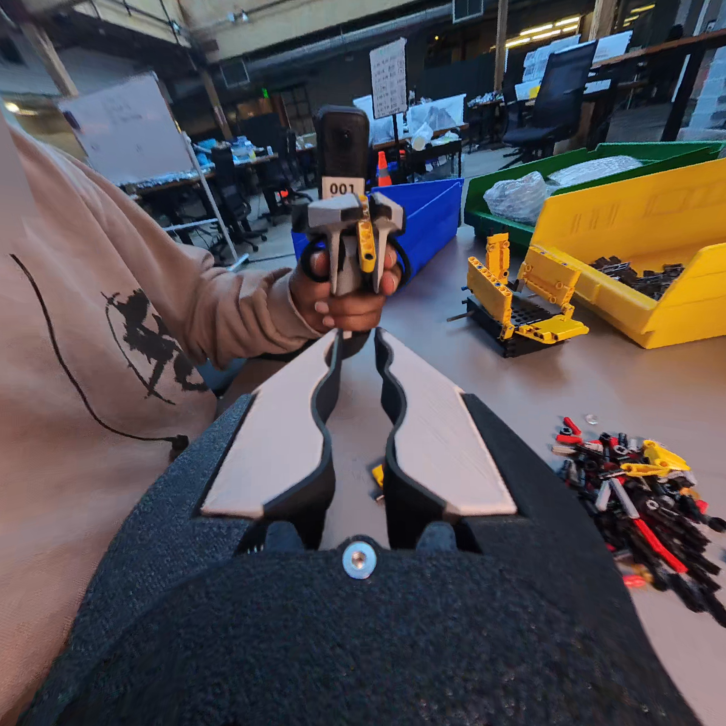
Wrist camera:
What distance separates the surface at (394, 68) from the camera (cm)?
178 centimetres
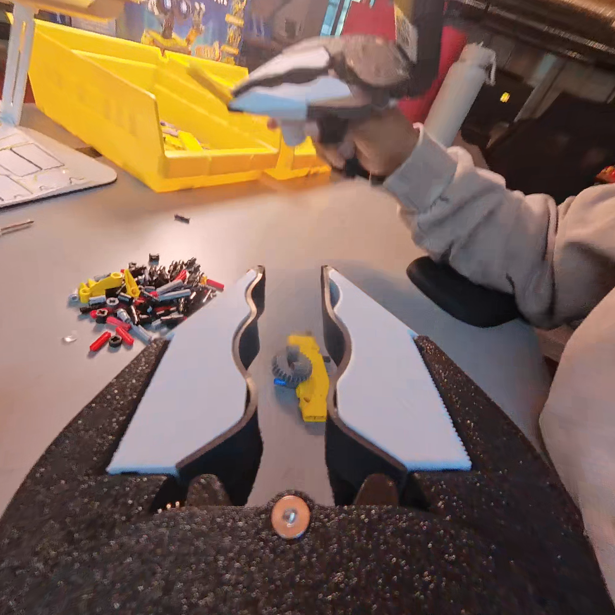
What distance separates the surface at (86, 171) from the camera (cm)?
37 centimetres
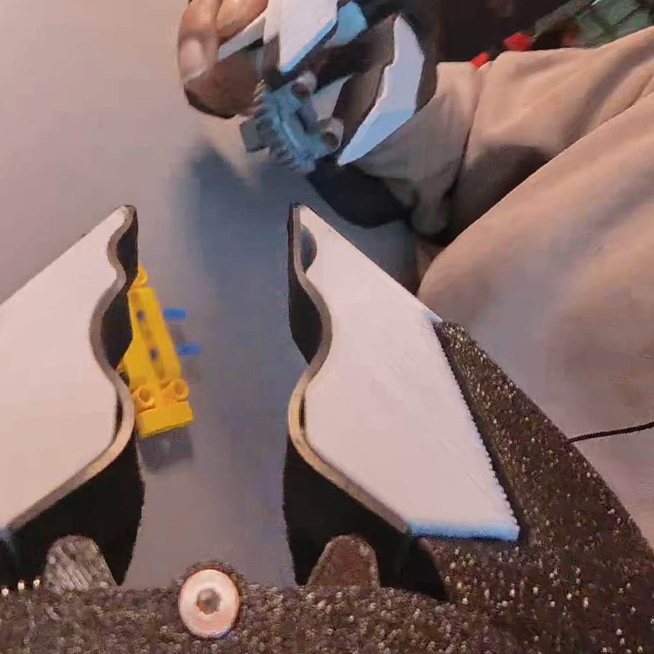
What distance separates the surface at (154, 93) from the camera (cm)?
28 centimetres
